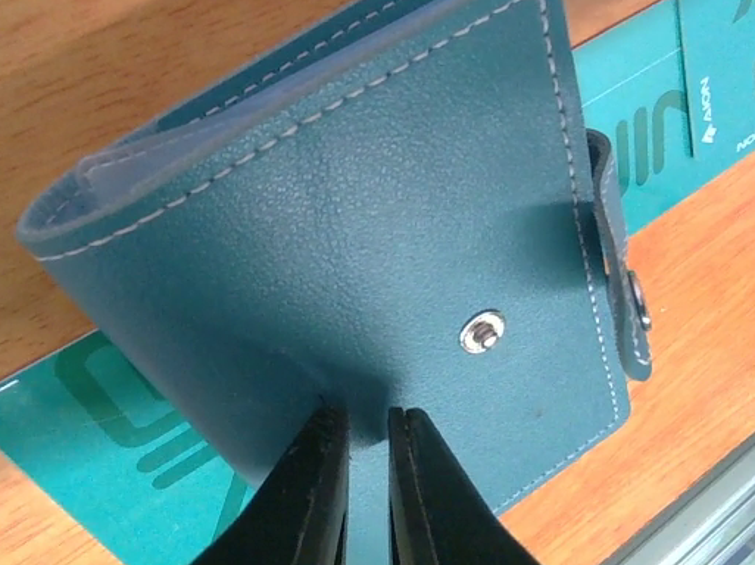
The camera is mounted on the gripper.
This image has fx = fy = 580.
**From where this photo was taken, how far away is the card holder? (in inches) Format: JSON**
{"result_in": 3.0}

**how wide the card holder is? (in inches) Format: JSON**
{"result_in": 3.0}

